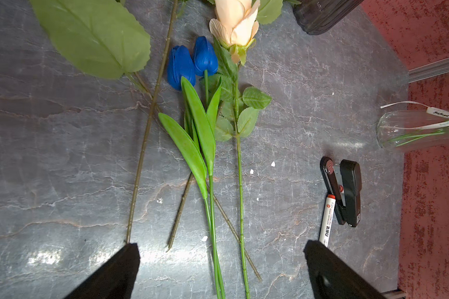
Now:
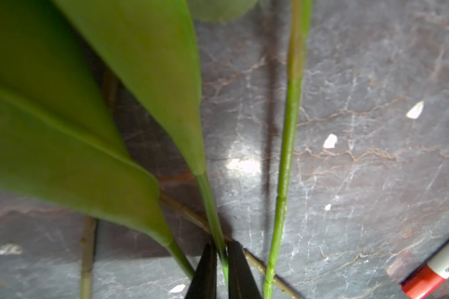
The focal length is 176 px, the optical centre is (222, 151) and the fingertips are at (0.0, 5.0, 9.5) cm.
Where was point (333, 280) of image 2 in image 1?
[272, 252]
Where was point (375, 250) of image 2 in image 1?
[286, 231]
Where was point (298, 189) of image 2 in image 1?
[245, 188]
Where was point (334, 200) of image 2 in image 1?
[259, 195]
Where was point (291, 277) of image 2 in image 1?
[252, 243]
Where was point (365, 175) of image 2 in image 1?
[266, 186]
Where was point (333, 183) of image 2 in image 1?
[256, 187]
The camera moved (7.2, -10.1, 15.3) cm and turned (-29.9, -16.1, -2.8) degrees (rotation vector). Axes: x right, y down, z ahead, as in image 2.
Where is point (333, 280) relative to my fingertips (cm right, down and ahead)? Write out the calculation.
Match in image 1: (272, 252)
Lens distortion: small
Without the rotation = (272, 252) rotated by (29.9, 16.1, 2.8) degrees = (317, 159)
Disparity in y = 159 - 280 = -121 px
Pixels from centre = 159 - 151 = 8 px
Depth = (focal length · move down - pixels from centre · move ahead) / disparity = (176 · (-10.1) - 8 · 15.3) / (-121) = (-1777.6 - 122.4) / (-121) = -1900 / (-121) = 15.7 cm
Right of the camera ≈ 9.9 cm
Down from the camera ≈ 10.8 cm
Offset = (right, down, depth) - fingertips = (9.9, 10.8, 15.7) - (0.0, 5.0, 9.5) = (9.9, 5.8, 6.2) cm
Between the fingers? no
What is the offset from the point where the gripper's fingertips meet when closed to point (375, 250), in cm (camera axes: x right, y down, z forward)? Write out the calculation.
Match in image 1: (286, 231)
Lens distortion: small
Without the rotation = (286, 231) rotated by (29.9, 16.1, 2.8) degrees = (338, 142)
Disparity in y = 142 - 250 = -108 px
Pixels from centre = 142 - 151 = -9 px
Depth = (focal length · move down - pixels from centre · move ahead) / disparity = (176 · (-10.1) - (-9) · 15.3) / (-108) = (-1777.6 - (-137.7)) / (-108) = -1639.9 / (-108) = 15.2 cm
Right of the camera ≈ 13.3 cm
Down from the camera ≈ 8.1 cm
Offset = (right, down, depth) - fingertips = (13.3, 8.1, 15.2) - (0.0, 5.0, 9.5) = (13.3, 3.1, 5.7) cm
Between the fingers? no
